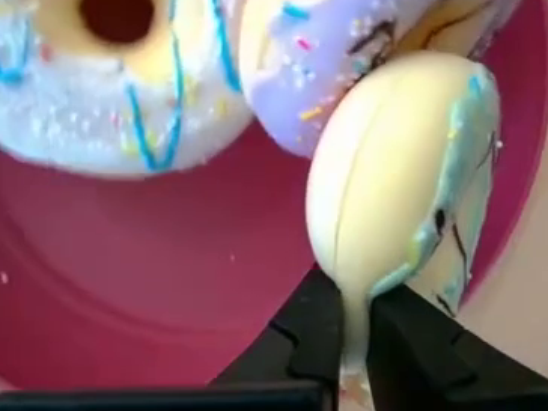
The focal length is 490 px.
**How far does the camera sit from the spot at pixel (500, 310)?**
22.4 centimeters.

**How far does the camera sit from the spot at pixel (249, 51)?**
9.8 centimeters.

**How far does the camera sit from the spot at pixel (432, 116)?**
8.5 centimeters.

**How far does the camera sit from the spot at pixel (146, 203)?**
16.0 centimeters.

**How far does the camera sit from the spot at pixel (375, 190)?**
8.6 centimeters.

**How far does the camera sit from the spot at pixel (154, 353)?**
16.9 centimeters.

